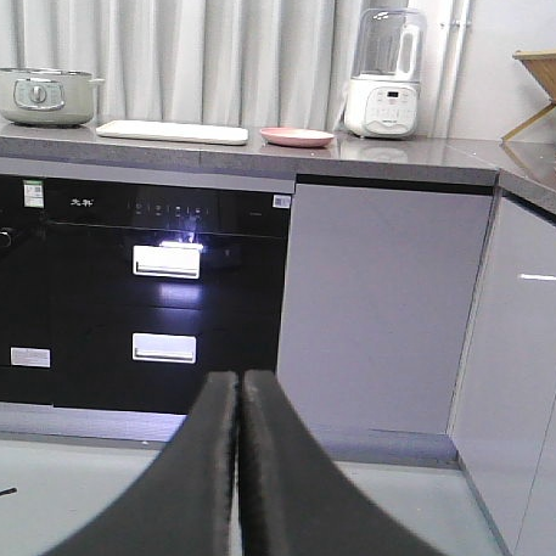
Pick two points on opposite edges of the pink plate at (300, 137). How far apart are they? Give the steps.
Physical size ≈ 18.4 cm
Opposite edges: (263, 137), (333, 137)
Size in the image = 333 - 263 = 70 px
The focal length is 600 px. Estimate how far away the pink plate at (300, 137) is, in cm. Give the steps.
Depth = focal length × physical size / size in the image = 600 × 18.4 / 70 = 157.7 cm
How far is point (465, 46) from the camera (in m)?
1.837
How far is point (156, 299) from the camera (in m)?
1.522
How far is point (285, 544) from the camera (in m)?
0.064
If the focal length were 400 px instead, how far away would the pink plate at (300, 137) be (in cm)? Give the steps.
Depth = focal length × physical size / size in the image = 400 × 18.4 / 70 = 105.1 cm
